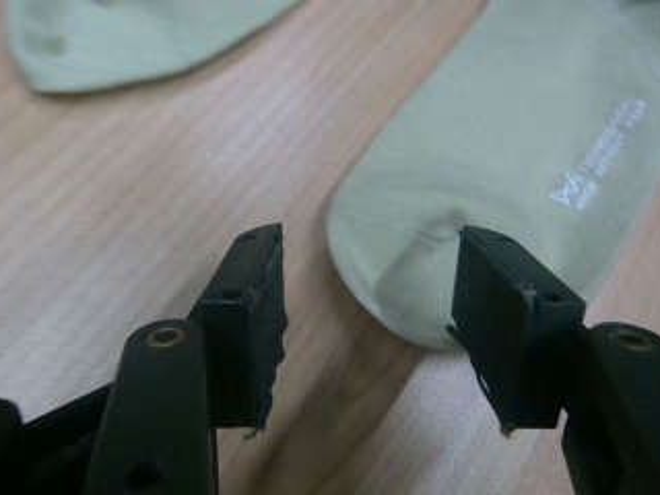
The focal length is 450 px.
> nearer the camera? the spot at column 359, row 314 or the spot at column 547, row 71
The spot at column 359, row 314.
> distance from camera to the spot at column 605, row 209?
Roughly 134 mm.
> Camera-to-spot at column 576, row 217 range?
Roughly 132 mm.
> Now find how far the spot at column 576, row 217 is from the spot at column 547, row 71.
Roughly 53 mm.
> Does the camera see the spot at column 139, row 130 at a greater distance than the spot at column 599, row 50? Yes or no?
No.
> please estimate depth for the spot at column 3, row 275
Roughly 110 mm.
